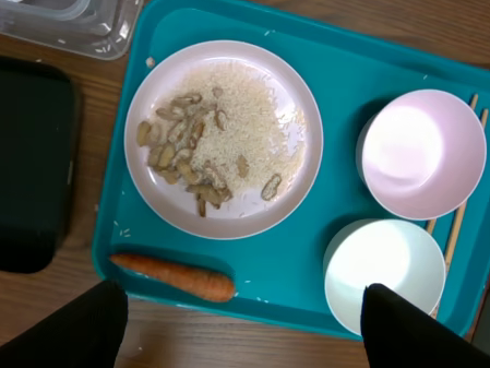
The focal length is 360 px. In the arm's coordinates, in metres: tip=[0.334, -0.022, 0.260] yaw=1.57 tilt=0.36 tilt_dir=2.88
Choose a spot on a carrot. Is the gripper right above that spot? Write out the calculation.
Carrot: pixel (202, 282)
Where the gripper would land: (220, 177)
Offset right in the image ≈ -0.017 m
Offset up in the image ≈ -0.101 m
Image right, in the arm's axes = (cos(yaw), sin(yaw)) = (cos(1.57), sin(1.57)) = (0.001, 1.000)
Image up, in the arm's axes = (-sin(yaw), cos(yaw)) = (-1.000, 0.001)
Move = offset right * image right + offset up * image up = -0.017 * (0.001, 1.000) + (-0.101) * (-1.000, 0.001) = (0.101, -0.017) m
Goal = tip + move = (0.334, -0.022) + (0.101, -0.017) = (0.435, -0.039) m
Distance to move = sqrt(0.101^2 + (-0.017)^2) = 0.102 m
Lined up (within 0.02 m)? 0.102 >= 0.02, so no
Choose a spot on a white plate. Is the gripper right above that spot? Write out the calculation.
White plate: pixel (248, 215)
Where the gripper would land: (220, 177)
Offset right in the image ≈ 0.029 m
Offset up in the image ≈ -0.039 m
Image right, in the arm's axes = (cos(yaw), sin(yaw)) = (cos(1.57), sin(1.57)) = (0.001, 1.000)
Image up, in the arm's axes = (-sin(yaw), cos(yaw)) = (-1.000, 0.001)
Move = offset right * image right + offset up * image up = 0.029 * (0.001, 1.000) + (-0.039) * (-1.000, 0.001) = (0.039, 0.029) m
Goal = tip + move = (0.334, -0.022) + (0.039, 0.029) = (0.373, 0.007) m
Distance to move = sqrt(0.039^2 + 0.029^2) = 0.049 m
Lined up (within 0.02 m)? 0.049 >= 0.02, so no
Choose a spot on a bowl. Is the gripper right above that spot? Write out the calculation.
Bowl: pixel (422, 143)
Where the gripper would land: (220, 177)
Offset right in the image ≈ 0.208 m
Offset up in the image ≈ 0.036 m
Image right, in the arm's axes = (cos(yaw), sin(yaw)) = (cos(1.57), sin(1.57)) = (0.001, 1.000)
Image up, in the arm's axes = (-sin(yaw), cos(yaw)) = (-1.000, 0.001)
Move = offset right * image right + offset up * image up = 0.208 * (0.001, 1.000) + 0.036 * (-1.000, 0.001) = (-0.036, 0.208) m
Goal = tip + move = (0.334, -0.022) + (-0.036, 0.208) = (0.298, 0.186) m
Distance to move = sqrt((-0.036)^2 + 0.208^2) = 0.211 m
Lined up (within 0.02 m)? 0.211 >= 0.02, so no
